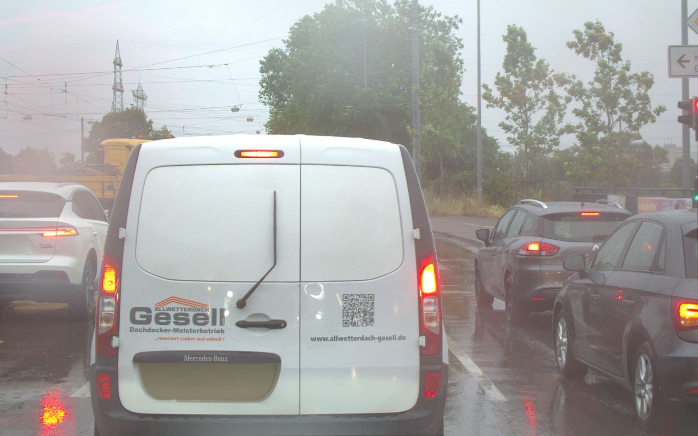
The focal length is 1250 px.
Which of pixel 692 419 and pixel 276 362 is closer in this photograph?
pixel 276 362

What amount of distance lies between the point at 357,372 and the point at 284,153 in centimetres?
107

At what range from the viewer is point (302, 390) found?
573cm

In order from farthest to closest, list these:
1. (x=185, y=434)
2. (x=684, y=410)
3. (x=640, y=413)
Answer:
(x=640, y=413) > (x=684, y=410) > (x=185, y=434)

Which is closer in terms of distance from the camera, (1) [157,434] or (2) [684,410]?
(1) [157,434]

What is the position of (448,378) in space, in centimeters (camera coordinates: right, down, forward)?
(47, 76, 580)

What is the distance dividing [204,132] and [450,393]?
166 centimetres

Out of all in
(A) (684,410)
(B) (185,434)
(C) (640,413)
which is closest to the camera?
(B) (185,434)

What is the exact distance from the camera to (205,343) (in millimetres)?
5762

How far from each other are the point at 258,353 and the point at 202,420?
0.40 m

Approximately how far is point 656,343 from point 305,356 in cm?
269

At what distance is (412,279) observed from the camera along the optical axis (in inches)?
230

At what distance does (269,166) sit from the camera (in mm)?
6267

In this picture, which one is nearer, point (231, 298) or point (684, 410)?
point (231, 298)

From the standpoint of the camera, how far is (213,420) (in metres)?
5.74

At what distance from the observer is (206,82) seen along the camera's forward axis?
580 centimetres

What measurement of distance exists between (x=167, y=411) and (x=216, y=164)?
116 centimetres

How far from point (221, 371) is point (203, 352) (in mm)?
118

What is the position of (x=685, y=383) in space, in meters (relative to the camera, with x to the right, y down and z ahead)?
(1.96, 0.98, 7.22)

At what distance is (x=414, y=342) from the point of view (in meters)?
5.84

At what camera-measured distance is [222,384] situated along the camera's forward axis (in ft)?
18.8

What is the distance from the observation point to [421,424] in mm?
5774

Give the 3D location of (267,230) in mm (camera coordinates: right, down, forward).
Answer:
(-368, 77, 5790)
